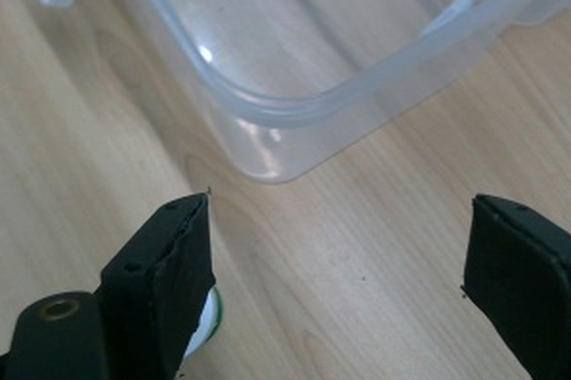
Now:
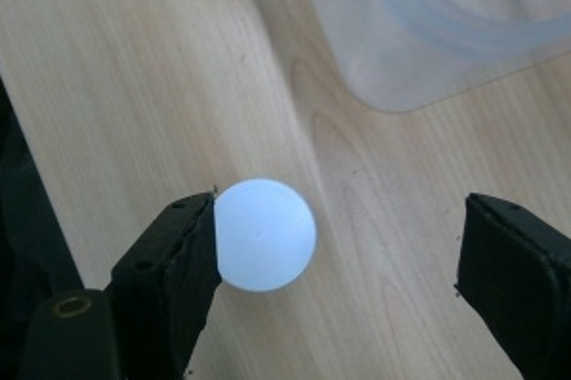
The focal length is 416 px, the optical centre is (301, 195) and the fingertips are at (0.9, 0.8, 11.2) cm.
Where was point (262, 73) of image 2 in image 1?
[160, 172]
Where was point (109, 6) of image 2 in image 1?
[16, 143]
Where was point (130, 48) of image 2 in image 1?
[39, 175]
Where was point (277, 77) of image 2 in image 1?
[174, 173]
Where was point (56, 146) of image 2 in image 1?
out of view
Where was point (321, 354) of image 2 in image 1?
out of view
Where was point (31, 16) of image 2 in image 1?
out of view
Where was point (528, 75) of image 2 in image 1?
[388, 129]
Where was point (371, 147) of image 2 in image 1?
[268, 216]
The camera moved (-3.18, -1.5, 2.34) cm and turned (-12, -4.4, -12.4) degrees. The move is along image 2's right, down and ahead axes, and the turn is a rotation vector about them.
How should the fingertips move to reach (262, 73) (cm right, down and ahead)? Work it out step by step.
In image 1: (160, 172)
Lens distortion: small
With the camera's turn undone = (160, 172) rotated by (12, 4.4, 12.4) degrees = (207, 57)
Shift in x = 207 - 262 = -55 px
Pixels from centre = 207 - 301 = -94 px
Depth = (focal length * move right - pixels from centre * move ahead) / shift = (416 * (-3.18) - (-94) * 2.34) / (-55) = (-1322.88 - (-219.96)) / (-55) = -1102.92 / (-55) = 20.1 cm
Right of the camera = (x - centre x) * depth / focal length = (262 - 301) * 20.1 / 416 = -1.9 cm
Down from the camera = (y - centre y) * depth / focal length = (73 - 195) * 20.1 / 416 = -5.9 cm
From the fingertips = (right, down, depth) - fingertips = (-1.9, -5.9, 20.1) - (0.9, 0.8, 11.2) = (-2.8, -6.7, 8.9) cm
If I closed now, would that point be between the fingertips? no
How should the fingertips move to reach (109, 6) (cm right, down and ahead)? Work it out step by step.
In image 1: (16, 143)
Lens distortion: small
With the camera's turn undone = (16, 143) rotated by (12, 4.4, 12.4) degrees = (71, -3)
Shift in x = 71 - 109 = -38 px
Pixels from centre = 71 - 301 = -230 px
Depth = (focal length * move right - pixels from centre * move ahead) / shift = (416 * (-3.18) - (-230) * 2.34) / (-38) = (-1322.88 - (-538.2)) / (-38) = -784.68 / (-38) = 20.6 cm
Right of the camera ~ -9.6 cm
Down from the camera ~ -9.5 cm
From the fingertips = (right, down, depth) - fingertips = (-9.6, -9.5, 20.6) - (0.9, 0.8, 11.2) = (-10.5, -10.3, 9.4) cm
If I closed now, would that point be between the fingertips? no
